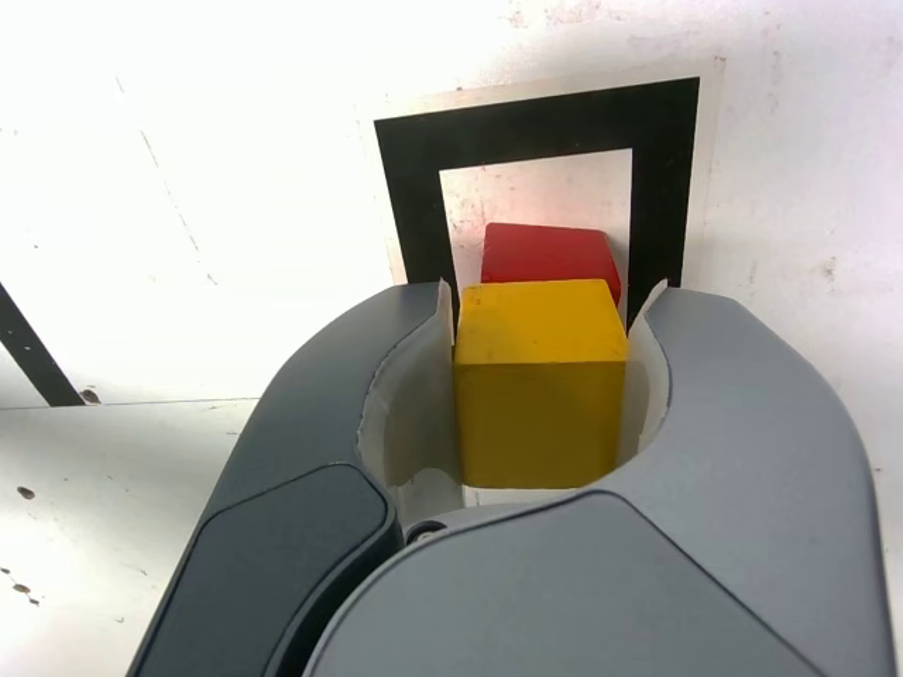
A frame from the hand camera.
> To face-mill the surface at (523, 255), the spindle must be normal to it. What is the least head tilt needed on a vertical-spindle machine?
88°.
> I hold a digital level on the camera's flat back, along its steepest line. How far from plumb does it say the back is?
55°.
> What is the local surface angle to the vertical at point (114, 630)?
90°.
